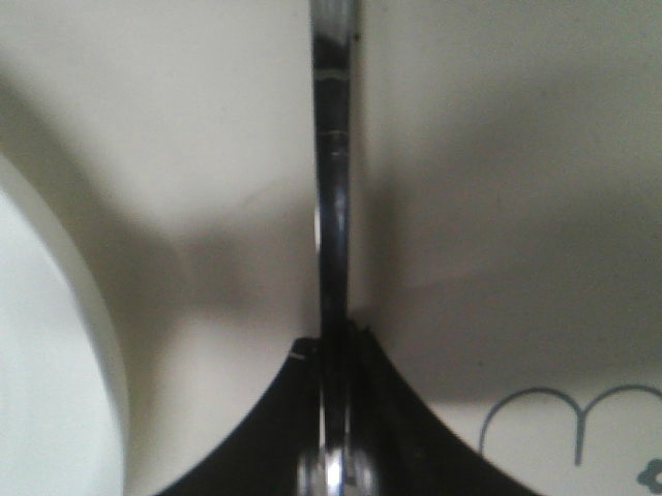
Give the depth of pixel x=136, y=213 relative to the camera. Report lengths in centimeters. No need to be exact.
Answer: About 12 centimeters
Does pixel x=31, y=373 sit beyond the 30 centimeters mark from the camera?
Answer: No
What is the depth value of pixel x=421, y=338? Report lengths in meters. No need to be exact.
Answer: About 0.12 meters
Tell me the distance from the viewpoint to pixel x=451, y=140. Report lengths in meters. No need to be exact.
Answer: About 0.11 meters
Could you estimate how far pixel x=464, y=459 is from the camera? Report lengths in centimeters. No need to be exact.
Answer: About 7 centimeters
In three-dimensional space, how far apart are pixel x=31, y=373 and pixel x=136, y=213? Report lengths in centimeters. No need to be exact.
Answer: About 5 centimeters
